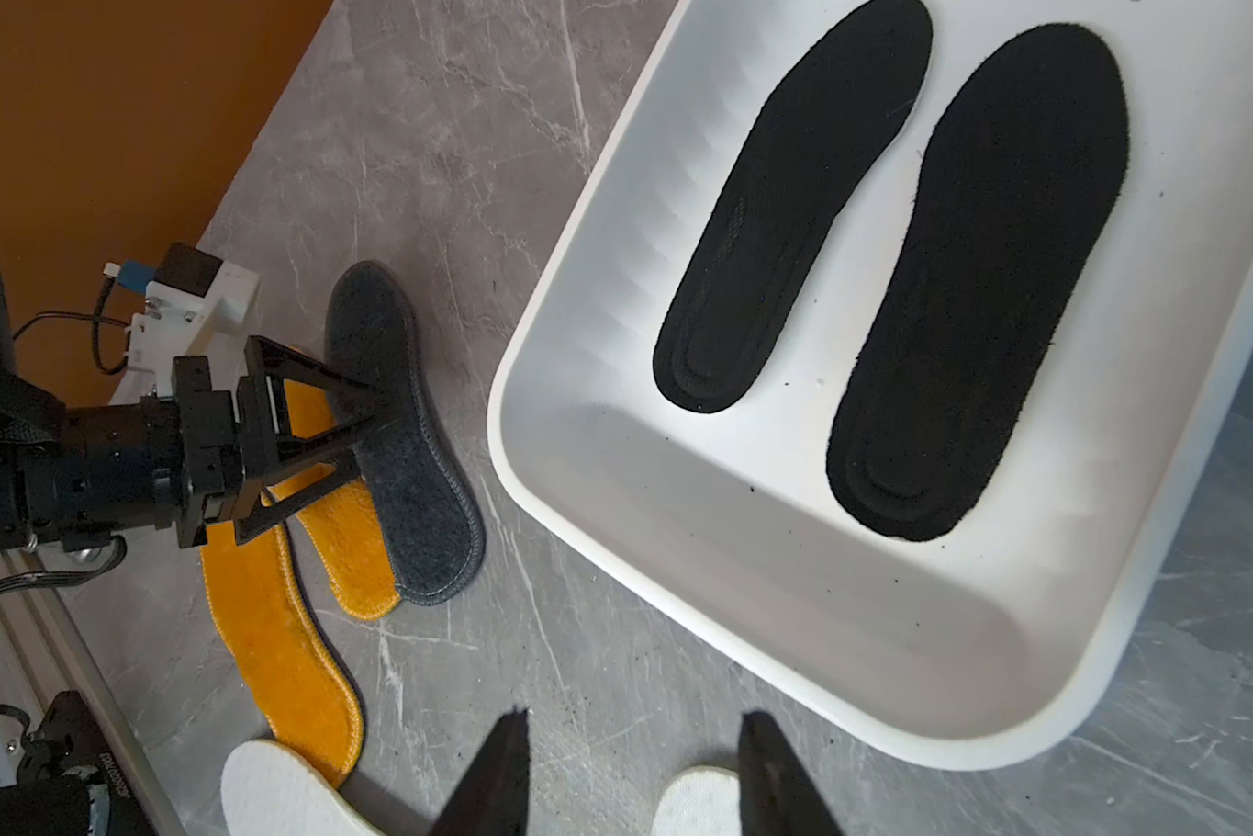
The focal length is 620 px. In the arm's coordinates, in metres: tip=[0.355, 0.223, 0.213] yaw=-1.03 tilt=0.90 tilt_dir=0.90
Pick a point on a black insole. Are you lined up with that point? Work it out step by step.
Black insole: pixel (838, 106)
Going straight down, the gripper lands at: (795, 696)
Error right in the image ~ 0.035 m
Error up in the image ~ 0.262 m
Image right, in the arm's axes = (cos(yaw), sin(yaw)) = (cos(-1.03), sin(-1.03)) = (0.515, -0.857)
Image up, in the arm's axes = (-sin(yaw), cos(yaw)) = (0.857, 0.515)
Move = error right * image right + error up * image up = 0.035 * (0.515, -0.857) + 0.262 * (0.857, 0.515) = (0.243, 0.105) m
Goal = tip + move = (0.355, 0.223) + (0.243, 0.105) = (0.598, 0.328) m
Distance to move = sqrt(0.243**2 + 0.105**2) = 0.265 m
Lined up (within 0.02 m)? 0.265 >= 0.02, so no
